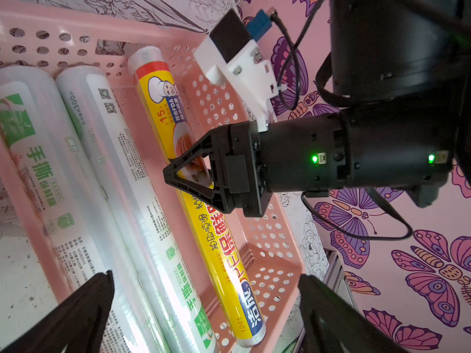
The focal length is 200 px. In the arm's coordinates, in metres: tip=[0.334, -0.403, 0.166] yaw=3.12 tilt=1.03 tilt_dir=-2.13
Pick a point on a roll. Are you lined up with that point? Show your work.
Roll: at (22, 96)
Where the gripper would land if lowered vertically: (128, 271)
Offset right in the image ≈ -0.097 m
Offset up in the image ≈ 0.119 m
Image right, in the arm's axes = (cos(yaw), sin(yaw)) = (cos(3.12), sin(3.12)) = (-1.000, 0.022)
Image up, in the arm's axes = (-sin(yaw), cos(yaw)) = (-0.022, -1.000)
Move = offset right × image right + offset up × image up = -0.097 × (-1.000, 0.022) + 0.119 × (-0.022, -1.000) = (0.094, -0.121) m
Target = tip + move = (0.334, -0.403) + (0.094, -0.121) = (0.428, -0.524) m
Length of the move = √(0.094² + (-0.121)²) = 0.153 m
Lined up (within 0.02 m)? 0.153 ≥ 0.02, so no
